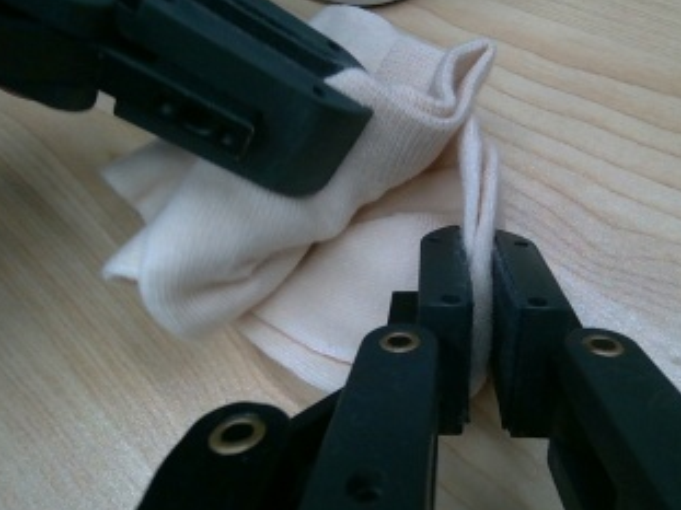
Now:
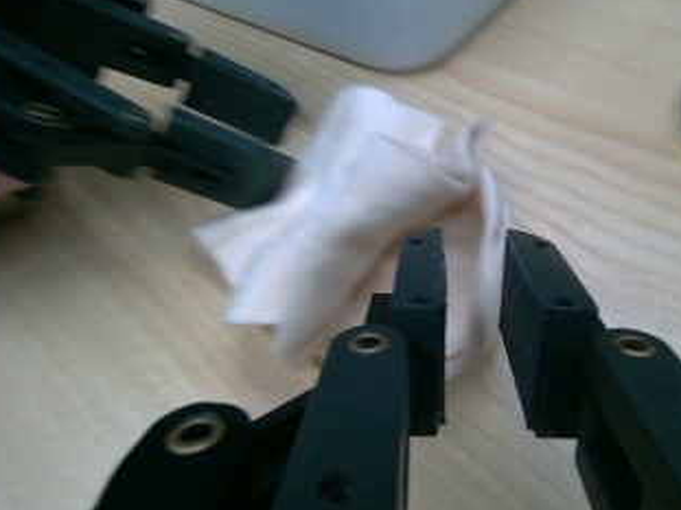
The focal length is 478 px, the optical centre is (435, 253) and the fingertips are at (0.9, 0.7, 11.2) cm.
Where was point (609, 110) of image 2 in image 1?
[621, 47]
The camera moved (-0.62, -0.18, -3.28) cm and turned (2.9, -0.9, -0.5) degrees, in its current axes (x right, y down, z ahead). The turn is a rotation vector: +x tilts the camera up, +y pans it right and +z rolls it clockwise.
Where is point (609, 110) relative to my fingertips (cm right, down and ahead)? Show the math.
Same point in image 1: (621, 47)
Lens distortion: small
With the camera's turn undone = (621, 47) rotated by (-2.9, 0.9, 0.5) degrees = (628, 76)
Disparity in y = 76 − 110 = -34 px
Pixels from centre = 76 − 253 = -177 px
Depth = (focal length × move down − pixels from centre × move ahead) ÷ disparity = (478 × (-0.18) − (-177) × (-3.28)) ÷ (-34) = (-86.04 − 580.56) ÷ (-34) = -666.6 ÷ (-34) = 19.6 cm
Right of the camera = (x − centre x) × depth ÷ focal length = (609 − 435) × 19.6 ÷ 478 = 7.1 cm
Down from the camera = (y − centre y) × depth ÷ focal length = (110 − 253) × 19.6 ÷ 478 = -5.9 cm
Offset = (right, down, depth) − fingertips = (7.1, -5.9, 19.6) − (0.9, 0.7, 11.2) = (6.2, -6.6, 8.4) cm
Between the fingers? no
